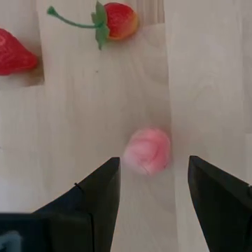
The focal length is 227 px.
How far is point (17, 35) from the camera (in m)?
0.176
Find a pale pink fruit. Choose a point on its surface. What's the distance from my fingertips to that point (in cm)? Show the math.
Where the fingertips would meet: pixel (154, 165), depth ~ 10.9 cm
Pale pink fruit: pixel (147, 151), depth ~ 13.9 cm
Ahead = object depth - fingertip depth = 13.9 - 10.9 = 3.0 cm
Right of the fingertips ~ -0.1 cm
Down from the fingertips ~ -0.4 cm
Straight-line distance = sqrt(ahead**2 + right**2 + down**2) = sqrt(3.0**2 + (-0.1)**2 + (-0.4)**2) = 3.0 cm
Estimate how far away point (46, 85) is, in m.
0.174
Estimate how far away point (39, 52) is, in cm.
17.2
